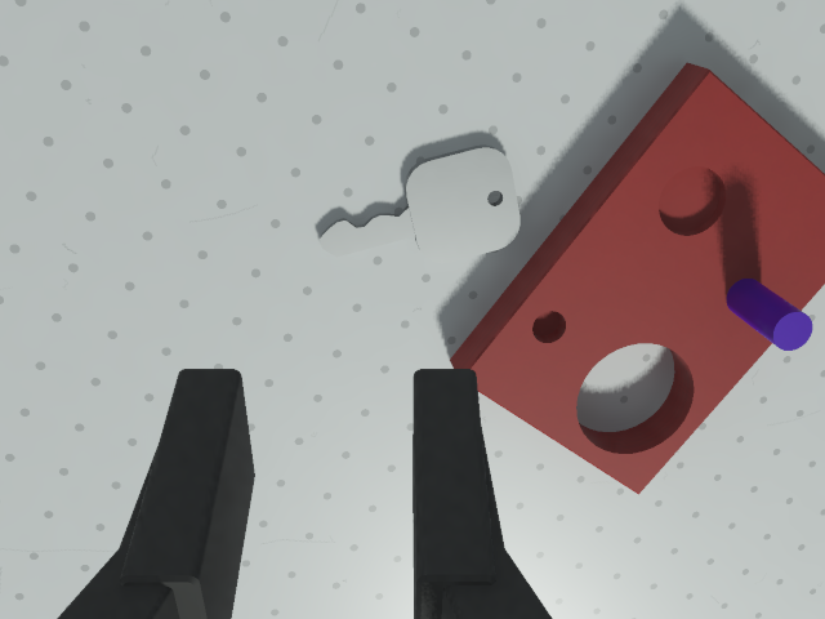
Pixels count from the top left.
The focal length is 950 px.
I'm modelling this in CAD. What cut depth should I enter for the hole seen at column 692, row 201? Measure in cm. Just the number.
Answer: 0.3
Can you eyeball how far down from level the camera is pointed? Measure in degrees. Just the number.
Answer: 66
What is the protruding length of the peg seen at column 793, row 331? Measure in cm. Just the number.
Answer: 2.4
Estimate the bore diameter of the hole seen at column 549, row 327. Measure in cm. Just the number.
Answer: 0.9
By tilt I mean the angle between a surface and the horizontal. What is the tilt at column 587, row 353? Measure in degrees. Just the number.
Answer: 0
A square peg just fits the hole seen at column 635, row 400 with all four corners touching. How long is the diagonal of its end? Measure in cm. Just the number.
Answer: 3.3
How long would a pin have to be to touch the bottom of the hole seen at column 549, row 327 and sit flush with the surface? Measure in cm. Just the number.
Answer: 0.5
